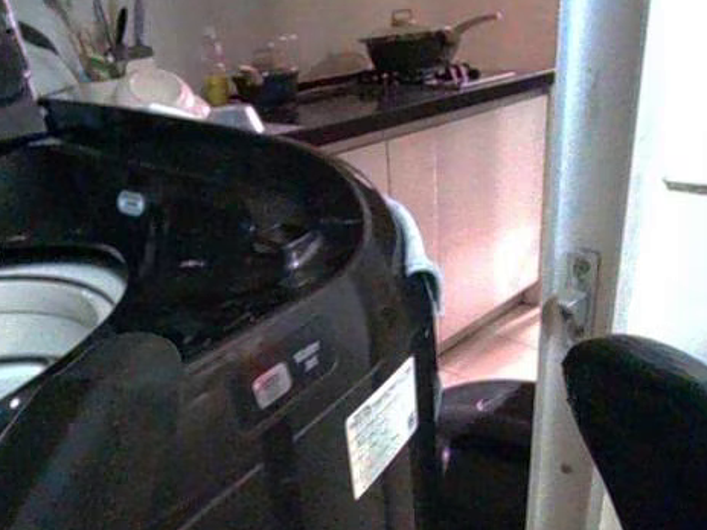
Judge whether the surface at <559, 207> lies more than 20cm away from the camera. Yep
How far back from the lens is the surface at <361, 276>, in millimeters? Around 281mm
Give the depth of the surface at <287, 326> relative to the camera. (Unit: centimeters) Around 24.6cm
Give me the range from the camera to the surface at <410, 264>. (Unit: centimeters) Around 31.8cm
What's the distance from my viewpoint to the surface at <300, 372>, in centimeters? Around 25.2cm
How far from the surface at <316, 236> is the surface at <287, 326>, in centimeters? Around 8.1cm
